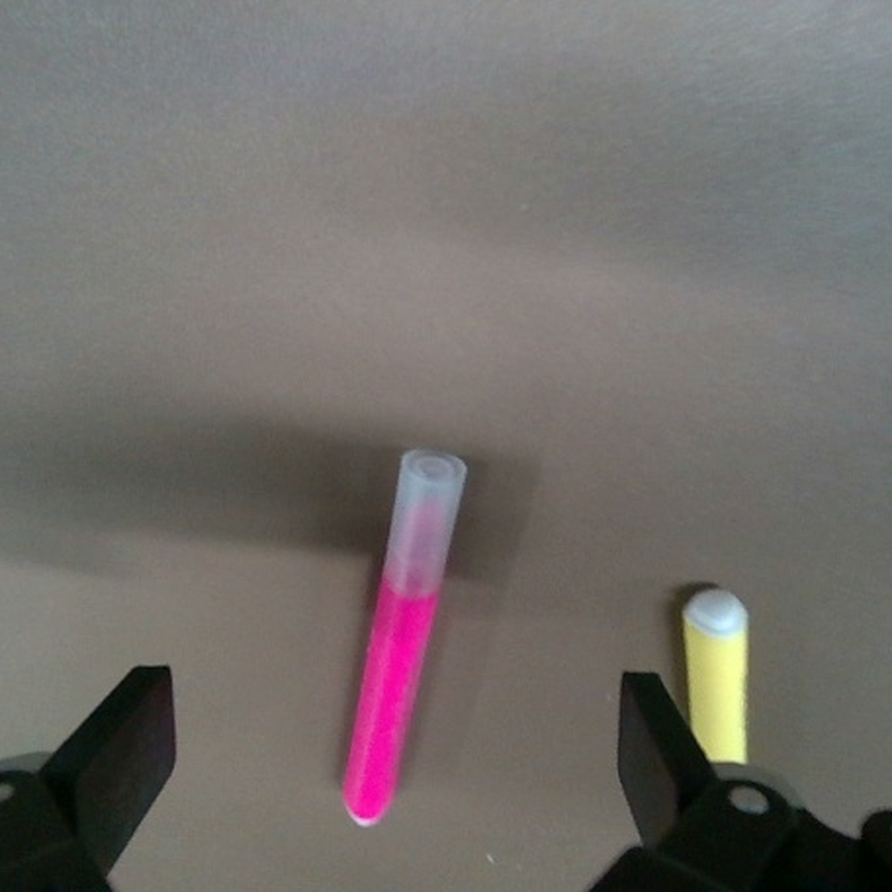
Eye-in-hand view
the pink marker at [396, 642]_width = 0.016 metres
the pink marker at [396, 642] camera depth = 0.206 metres
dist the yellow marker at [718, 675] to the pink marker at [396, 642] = 0.090 metres
